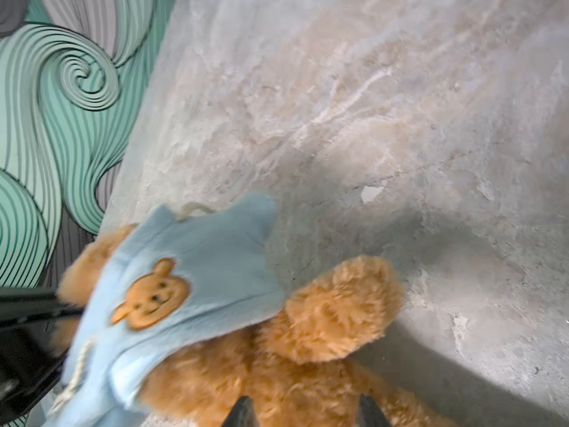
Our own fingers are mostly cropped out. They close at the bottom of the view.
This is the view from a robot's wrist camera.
What's the along-axis gap between the gripper tips and the hoodie near 201,244? Use a full sentence.
The remaining forward travel before the fingers are even with the hoodie near 201,244 is 85mm.
Before approaching the hoodie near 201,244, how far must I move horizontally and vertically to be lined up? Use a full sentence.
To aim the arm at the hoodie near 201,244, jog it 56mm left and 16mm up.
